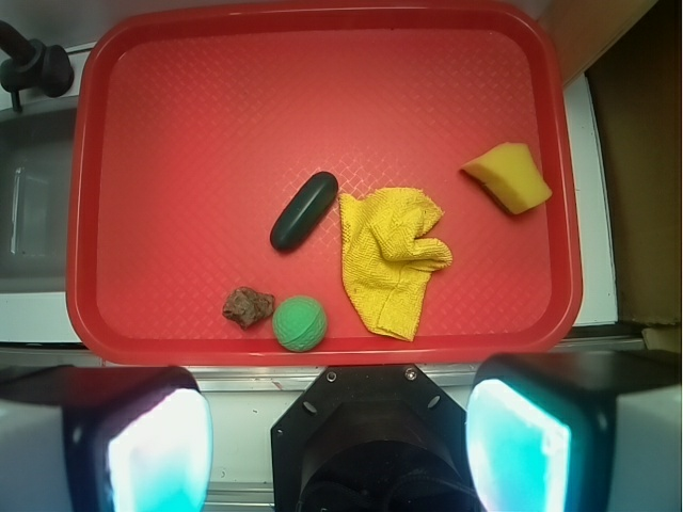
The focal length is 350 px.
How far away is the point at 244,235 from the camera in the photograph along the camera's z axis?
0.288 metres

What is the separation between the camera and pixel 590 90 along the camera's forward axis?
0.296 metres

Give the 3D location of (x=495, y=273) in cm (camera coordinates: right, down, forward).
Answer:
(13.9, 1.0, 28.3)

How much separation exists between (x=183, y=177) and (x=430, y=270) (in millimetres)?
215

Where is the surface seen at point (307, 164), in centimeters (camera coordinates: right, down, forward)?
(-1.4, -8.0, 29.2)

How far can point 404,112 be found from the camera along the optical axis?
0.293 metres

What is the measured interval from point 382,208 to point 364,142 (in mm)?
73

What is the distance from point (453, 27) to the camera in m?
0.296

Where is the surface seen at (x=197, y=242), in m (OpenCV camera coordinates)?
(-0.104, -0.015, 0.287)

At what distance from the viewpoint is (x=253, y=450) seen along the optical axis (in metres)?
0.277

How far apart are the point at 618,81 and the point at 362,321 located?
292mm

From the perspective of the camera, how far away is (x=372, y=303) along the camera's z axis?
0.905 ft

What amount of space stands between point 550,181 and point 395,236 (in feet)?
0.469

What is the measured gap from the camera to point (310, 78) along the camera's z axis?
0.974 ft

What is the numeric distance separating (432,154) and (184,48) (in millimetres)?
236

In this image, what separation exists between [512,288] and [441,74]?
19.1 centimetres

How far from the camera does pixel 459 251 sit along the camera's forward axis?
0.284m

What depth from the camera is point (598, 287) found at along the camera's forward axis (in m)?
0.287
